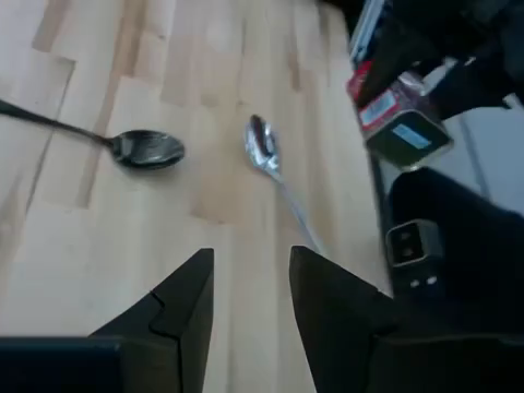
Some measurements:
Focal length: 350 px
vertical distance from gripper axis to the barcode label at column 379, row 107 (gripper frame)? Answer in a sentence. -> In gripper coordinates, the vertical delta from the gripper's pointing axis to the barcode label at column 379, row 107 is 2.7 centimetres up.
What lateral offset do the fingertips have to make up to be aligned with the barcode label at column 379, row 107? Answer in a sentence. -> Laterally, the barcode label at column 379, row 107 lies away from the gripper tips by 12.1 centimetres right.
How far forward until the jaws are level with the barcode label at column 379, row 107? Answer in a sentence. -> In the pointing direction, the distance still to close between the jaws and the barcode label at column 379, row 107 is 20.6 centimetres.
